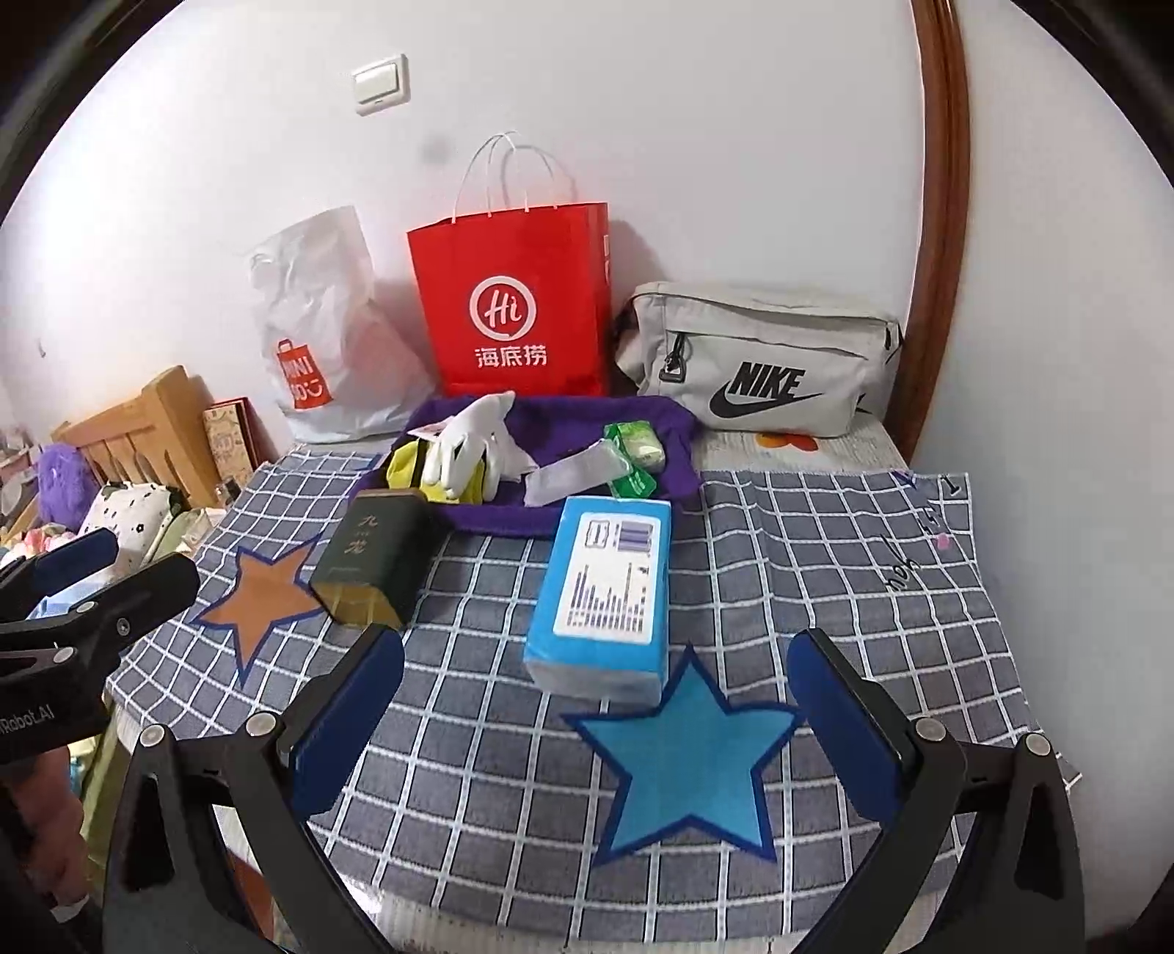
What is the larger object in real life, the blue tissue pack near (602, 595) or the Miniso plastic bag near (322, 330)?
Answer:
Miniso plastic bag
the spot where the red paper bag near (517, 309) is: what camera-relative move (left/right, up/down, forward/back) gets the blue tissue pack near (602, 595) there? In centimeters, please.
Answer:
left: 9.9, up: 29.4, forward: 20.0
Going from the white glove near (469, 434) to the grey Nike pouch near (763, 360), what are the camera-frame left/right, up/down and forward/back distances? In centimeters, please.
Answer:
right: 32.4, up: 9.9, forward: 5.5
